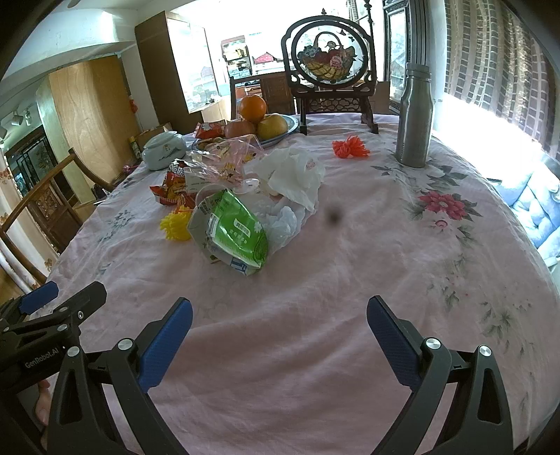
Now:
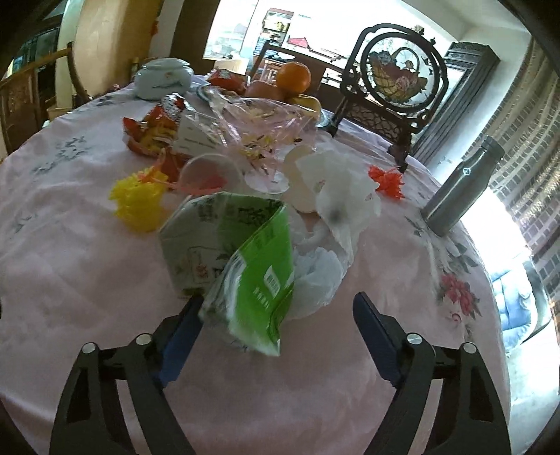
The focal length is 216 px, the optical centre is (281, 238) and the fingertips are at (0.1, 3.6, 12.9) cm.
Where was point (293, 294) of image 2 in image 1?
[267, 237]
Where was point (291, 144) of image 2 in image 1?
[251, 159]
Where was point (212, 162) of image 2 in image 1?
[210, 190]
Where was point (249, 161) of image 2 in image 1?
[228, 181]
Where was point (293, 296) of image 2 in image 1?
[267, 238]
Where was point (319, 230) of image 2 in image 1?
[281, 200]
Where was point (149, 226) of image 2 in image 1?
[187, 236]
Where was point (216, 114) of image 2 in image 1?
[200, 164]
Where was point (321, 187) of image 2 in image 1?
[271, 175]
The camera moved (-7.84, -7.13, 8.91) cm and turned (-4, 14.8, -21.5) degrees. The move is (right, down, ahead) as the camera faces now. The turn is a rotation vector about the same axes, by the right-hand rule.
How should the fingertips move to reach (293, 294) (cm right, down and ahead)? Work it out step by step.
In image 1: (267, 237)
Lens distortion: small
Corrected for the turn = (267, 237) rotated by (4, -14.8, 21.5) degrees = (214, 206)
Shift in y = 206 − 294 = -88 px
Pixels from centre = 206 − 238 = -32 px
Depth = (focal length × move down − pixels from centre × move ahead) ÷ shift = (216 × (-7.13) − (-32) × 8.91) ÷ (-88) = (-1540.08 − (-285.12)) ÷ (-88) = -1254.96 ÷ (-88) = 14.3 cm
Right of the camera = (x − centre x) × depth ÷ focal length = (293 − 281) × 14.3 ÷ 216 = 0.8 cm
Down from the camera = (y − centre y) × depth ÷ focal length = (294 − 238) × 14.3 ÷ 216 = 3.7 cm
Offset = (right, down, depth) − fingertips = (0.8, 3.7, 14.3) − (0.1, 3.6, 12.9) = (0.7, 0.1, 1.4) cm
Between the fingers? maybe
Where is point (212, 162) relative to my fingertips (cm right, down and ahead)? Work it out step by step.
In image 1: (210, 190)
Lens distortion: small
Corrected for the turn = (210, 190) rotated by (4, -14.8, 21.5) degrees = (170, 130)
Shift in x = 170 − 212 = -42 px
Pixels from centre = 170 − 281 = -111 px
Depth = (focal length × move right − pixels from centre × move ahead) ÷ shift = (216 × (-7.84) − (-111) × 8.91) ÷ (-42) = (-1693.44 − (-989.01)) ÷ (-42) = -704.43 ÷ (-42) = 16.8 cm
Right of the camera ≈ -5.8 cm
Down from the camera ≈ -6.3 cm
Offset = (right, down, depth) − fingertips = (-5.8, -6.3, 16.8) − (0.1, 3.6, 12.9) = (-5.9, -9.9, 3.9) cm
Between the fingers? no
